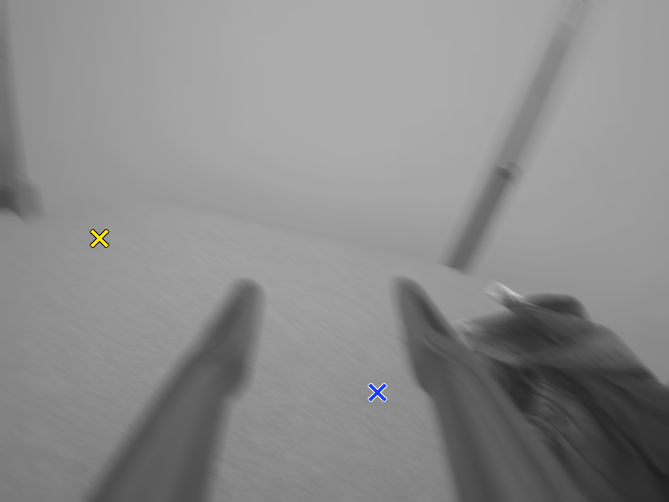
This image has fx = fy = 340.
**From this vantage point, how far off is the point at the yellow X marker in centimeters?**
about 35.1cm

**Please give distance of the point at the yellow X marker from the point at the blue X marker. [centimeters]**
about 31.7cm

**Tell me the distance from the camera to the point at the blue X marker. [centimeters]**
about 24.3cm

